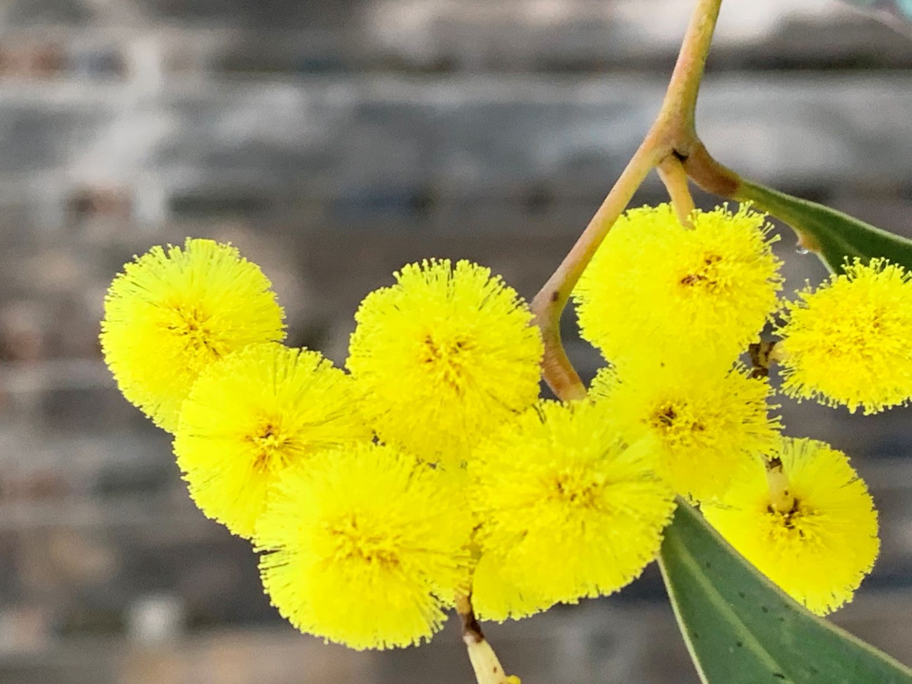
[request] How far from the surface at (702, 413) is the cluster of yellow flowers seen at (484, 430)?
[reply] 1.2cm
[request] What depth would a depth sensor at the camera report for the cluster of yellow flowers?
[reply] 6.2cm
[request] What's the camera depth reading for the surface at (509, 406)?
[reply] 6.2cm
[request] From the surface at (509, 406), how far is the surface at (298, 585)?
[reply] 1.3cm
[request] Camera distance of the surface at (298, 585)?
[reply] 6.0cm
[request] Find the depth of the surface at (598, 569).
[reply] 6.0cm
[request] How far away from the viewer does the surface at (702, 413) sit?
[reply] 6.6cm
